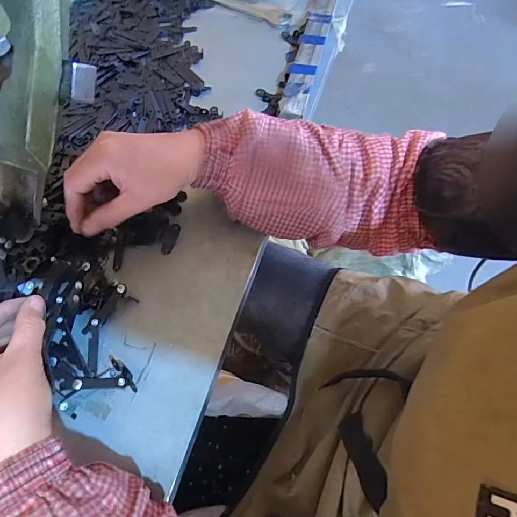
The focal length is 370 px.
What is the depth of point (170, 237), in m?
0.374
